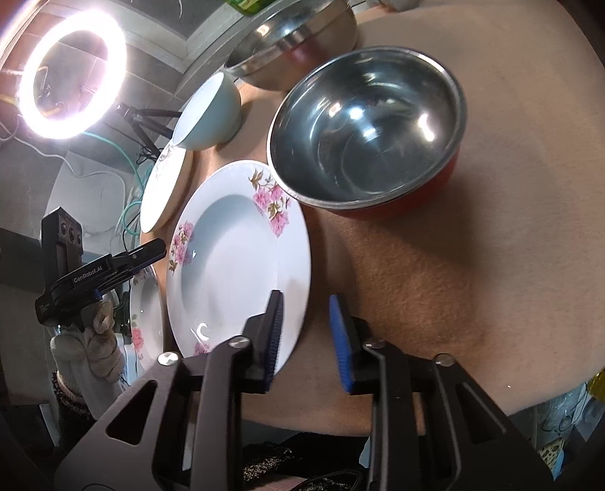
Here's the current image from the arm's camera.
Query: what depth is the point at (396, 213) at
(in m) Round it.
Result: around 0.11 m
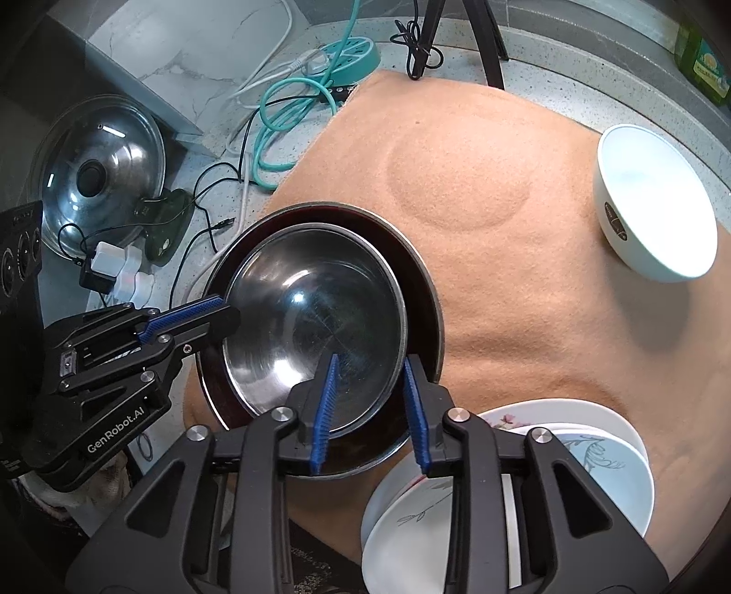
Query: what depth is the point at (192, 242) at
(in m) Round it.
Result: around 0.33 m
